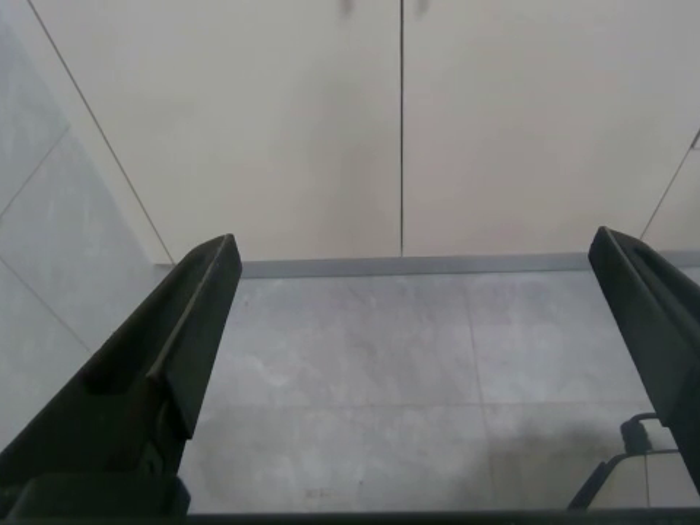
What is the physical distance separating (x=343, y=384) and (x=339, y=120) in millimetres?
469

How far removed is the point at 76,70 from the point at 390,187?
1.483ft

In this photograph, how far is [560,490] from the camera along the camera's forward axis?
28.49 inches

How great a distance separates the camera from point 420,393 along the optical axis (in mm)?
848

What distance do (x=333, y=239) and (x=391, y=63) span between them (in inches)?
13.58

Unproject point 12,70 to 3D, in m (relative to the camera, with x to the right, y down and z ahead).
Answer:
(-0.400, -0.228, 0.592)

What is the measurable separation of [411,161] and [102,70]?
42.9 cm

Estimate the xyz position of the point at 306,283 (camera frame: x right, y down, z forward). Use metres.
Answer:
(-0.090, 0.046, 1.040)

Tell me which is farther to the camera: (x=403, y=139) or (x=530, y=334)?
(x=530, y=334)

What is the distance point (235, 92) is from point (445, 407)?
0.604 m

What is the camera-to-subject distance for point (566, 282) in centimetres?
96.9

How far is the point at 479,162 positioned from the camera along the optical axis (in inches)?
28.24

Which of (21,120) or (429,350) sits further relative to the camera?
(429,350)

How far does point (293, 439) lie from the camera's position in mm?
815

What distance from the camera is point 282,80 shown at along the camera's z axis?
2.064ft

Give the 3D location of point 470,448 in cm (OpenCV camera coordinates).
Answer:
(20.1, 31.0, 77.5)

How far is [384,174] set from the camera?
74.3cm

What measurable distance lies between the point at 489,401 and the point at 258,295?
0.516m

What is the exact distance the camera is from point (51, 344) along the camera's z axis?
645 mm

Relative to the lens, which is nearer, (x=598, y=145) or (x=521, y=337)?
(x=598, y=145)

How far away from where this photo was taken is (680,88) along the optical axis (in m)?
0.608
